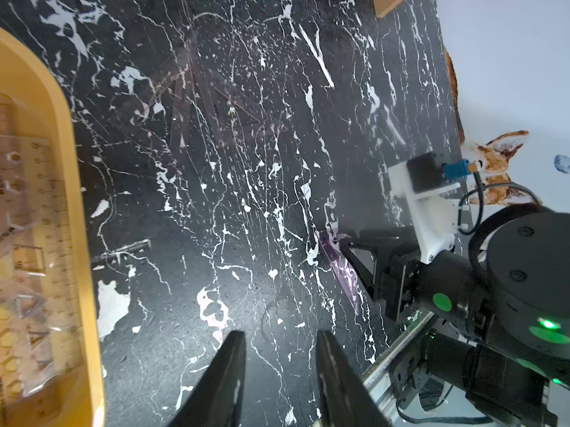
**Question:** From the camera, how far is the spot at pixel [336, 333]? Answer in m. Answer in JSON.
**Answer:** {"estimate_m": 0.312}

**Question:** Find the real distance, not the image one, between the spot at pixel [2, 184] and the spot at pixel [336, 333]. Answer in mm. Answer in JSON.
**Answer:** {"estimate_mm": 339}

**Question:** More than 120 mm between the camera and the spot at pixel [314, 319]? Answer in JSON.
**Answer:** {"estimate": true}

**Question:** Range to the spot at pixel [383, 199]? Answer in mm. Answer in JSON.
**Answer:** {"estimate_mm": 368}

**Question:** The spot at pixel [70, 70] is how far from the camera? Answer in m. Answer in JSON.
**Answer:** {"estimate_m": 0.176}

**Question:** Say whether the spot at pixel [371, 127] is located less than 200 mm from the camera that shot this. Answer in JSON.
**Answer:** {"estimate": false}

